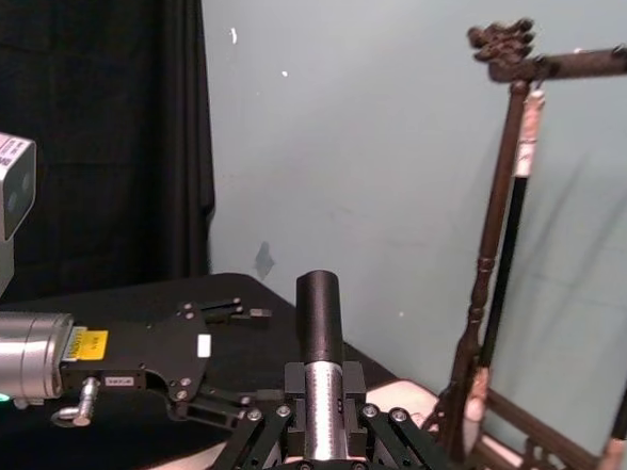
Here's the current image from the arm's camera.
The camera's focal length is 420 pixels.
viewer distance to pixel (439, 254): 18in
pixel (42, 37) distance from viewpoint: 28in
more distant of pixel (321, 373) / pixel (443, 405): pixel (443, 405)
depth order pixel (102, 96) vs pixel (354, 386) - farther: pixel (102, 96)
pixel (354, 386) distance from pixel (439, 254): 14in
camera range to pixel (477, 228): 17in
